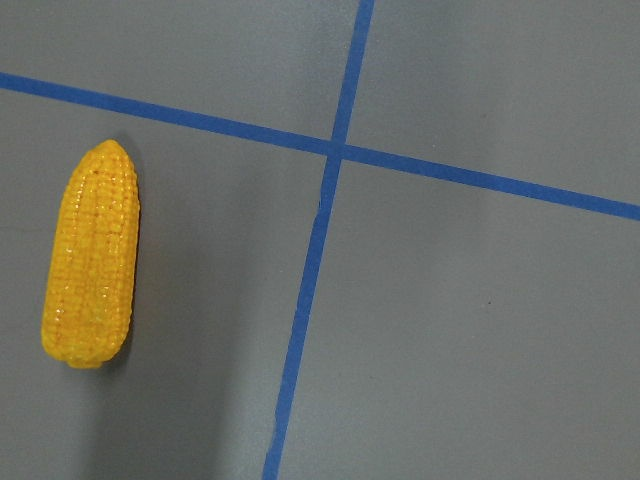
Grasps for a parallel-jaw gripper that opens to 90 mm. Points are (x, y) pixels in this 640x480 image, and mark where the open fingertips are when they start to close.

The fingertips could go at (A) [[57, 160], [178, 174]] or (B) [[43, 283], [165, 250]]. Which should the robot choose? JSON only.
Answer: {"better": "B", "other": "off_balance"}

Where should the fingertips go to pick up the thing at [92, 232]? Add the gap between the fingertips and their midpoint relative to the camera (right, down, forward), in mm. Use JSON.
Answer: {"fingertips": [[45, 244], [167, 259]], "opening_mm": 77, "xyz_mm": [-136, 9, 293]}

